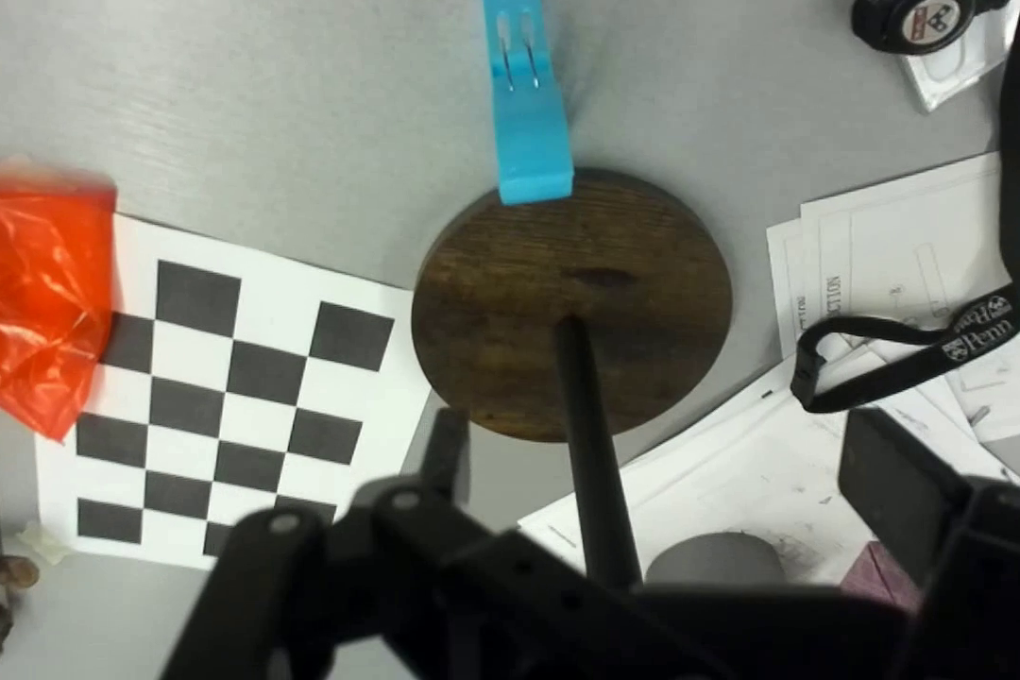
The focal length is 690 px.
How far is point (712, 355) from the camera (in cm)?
37.8
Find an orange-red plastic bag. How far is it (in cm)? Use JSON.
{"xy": [9, 246], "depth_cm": 32.2}
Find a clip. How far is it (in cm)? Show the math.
Location: (530, 111)
Edge pixels: (493, 102), (561, 97)
Size in pixels = √((561 - 493)² + (102 - 97)²) = 68 px
Actual size ≈ 2.3 cm
Depth = focal length × actual size / size in pixels = 690 × 2.3 / 68 = 23.3 cm
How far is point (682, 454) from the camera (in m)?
0.444
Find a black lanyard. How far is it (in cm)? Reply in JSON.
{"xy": [988, 322], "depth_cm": 38.0}
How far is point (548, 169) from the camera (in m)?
0.210
